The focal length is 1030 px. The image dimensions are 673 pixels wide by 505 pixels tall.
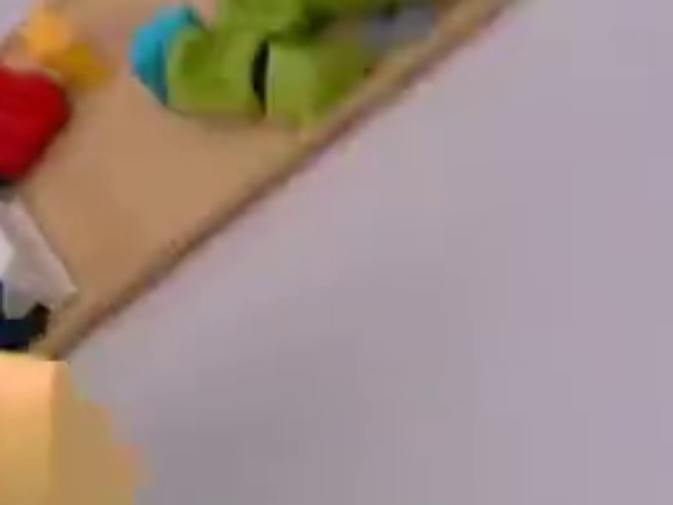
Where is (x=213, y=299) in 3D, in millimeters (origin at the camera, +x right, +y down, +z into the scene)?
(-52, 20, 431)

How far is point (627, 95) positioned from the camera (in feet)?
1.28

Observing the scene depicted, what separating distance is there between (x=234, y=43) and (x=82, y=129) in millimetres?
120

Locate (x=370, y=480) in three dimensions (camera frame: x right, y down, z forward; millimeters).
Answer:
(11, 77, 345)

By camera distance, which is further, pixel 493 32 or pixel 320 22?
pixel 320 22

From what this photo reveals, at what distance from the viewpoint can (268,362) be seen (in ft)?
1.30

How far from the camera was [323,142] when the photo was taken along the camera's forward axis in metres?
0.45

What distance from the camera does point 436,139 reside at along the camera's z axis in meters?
0.42

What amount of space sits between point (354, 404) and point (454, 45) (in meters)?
0.17

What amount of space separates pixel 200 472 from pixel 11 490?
264mm

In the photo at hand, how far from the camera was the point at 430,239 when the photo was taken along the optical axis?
15.47 inches

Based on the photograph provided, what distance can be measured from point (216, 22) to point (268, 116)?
0.190 feet

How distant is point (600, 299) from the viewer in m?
0.34

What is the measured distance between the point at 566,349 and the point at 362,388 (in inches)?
2.85

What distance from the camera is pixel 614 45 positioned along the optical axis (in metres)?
0.41

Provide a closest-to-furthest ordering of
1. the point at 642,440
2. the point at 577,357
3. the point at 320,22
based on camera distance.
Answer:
the point at 642,440
the point at 577,357
the point at 320,22

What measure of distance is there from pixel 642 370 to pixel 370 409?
91mm

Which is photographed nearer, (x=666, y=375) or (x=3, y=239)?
(x=666, y=375)

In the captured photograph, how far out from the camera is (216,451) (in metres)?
0.38

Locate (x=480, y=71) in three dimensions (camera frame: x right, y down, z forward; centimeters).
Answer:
(5.6, -7.2, 43.2)

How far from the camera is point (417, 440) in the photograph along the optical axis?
34.5 cm

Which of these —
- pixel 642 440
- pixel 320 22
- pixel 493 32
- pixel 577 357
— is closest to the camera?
pixel 642 440
